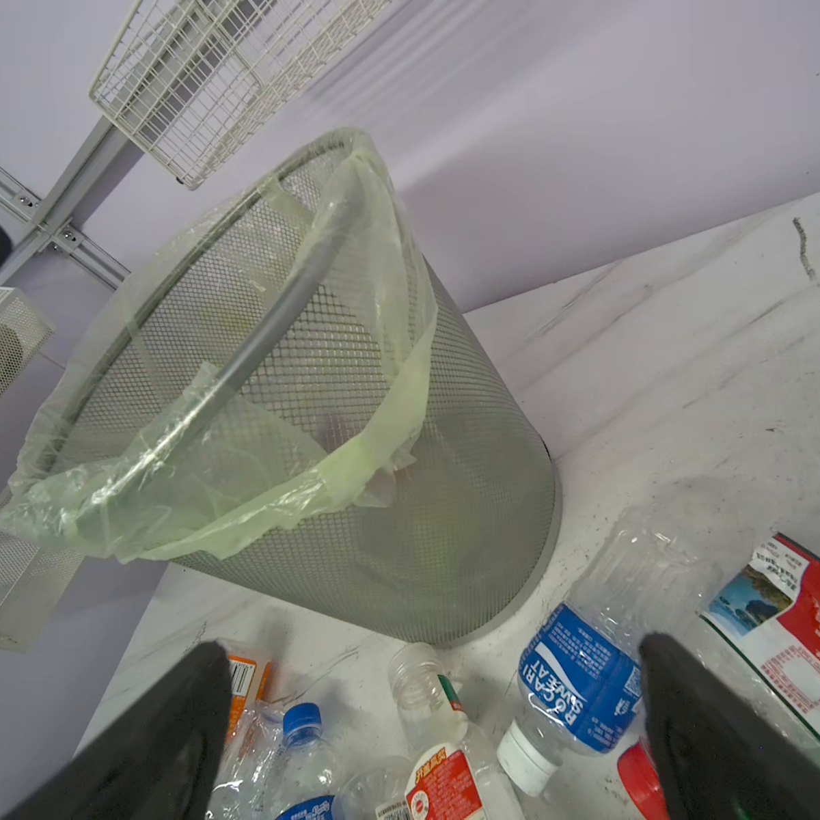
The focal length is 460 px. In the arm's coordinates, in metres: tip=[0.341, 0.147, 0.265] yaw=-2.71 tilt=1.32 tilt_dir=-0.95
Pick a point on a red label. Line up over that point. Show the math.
Red label: pixel (443, 795)
Going straight down, the gripper lands at: (708, 812)
Gap right in the picture ≈ -0.121 m
Gap up in the picture ≈ 0.007 m
Picture right, in the arm's axes = (cos(yaw), sin(yaw)) = (cos(-2.71), sin(-2.71)) = (-0.908, -0.418)
Picture up, in the arm's axes = (-sin(yaw), cos(yaw)) = (0.418, -0.908)
Move = gap right × picture right + gap up × picture up = -0.121 × (-0.908, -0.418) + 0.007 × (0.418, -0.908) = (0.113, 0.044) m
Target = tip + move = (0.341, 0.147) + (0.113, 0.044) = (0.454, 0.191) m
Length of the move = √(0.113² + 0.044²) = 0.121 m
Lined up to begin with (within 0.02 m)? 0.121 ≥ 0.02, so no
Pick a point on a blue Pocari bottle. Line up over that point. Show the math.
Blue Pocari bottle: pixel (579, 667)
Going straight down, the gripper lands at: (708, 812)
Gap right in the picture ≈ -0.032 m
Gap up in the picture ≈ 0.053 m
Picture right, in the arm's axes = (cos(yaw), sin(yaw)) = (cos(-2.71), sin(-2.71)) = (-0.908, -0.418)
Picture up, in the arm's axes = (-sin(yaw), cos(yaw)) = (0.418, -0.908)
Move = gap right × picture right + gap up × picture up = -0.032 × (-0.908, -0.418) + 0.053 × (0.418, -0.908) = (0.051, -0.035) m
Target = tip + move = (0.341, 0.147) + (0.051, -0.035) = (0.392, 0.112) m
Length of the move = √(0.051² + (-0.035)²) = 0.062 m
Lined up to begin with (within 0.02 m)? 0.062 ≥ 0.02, so no
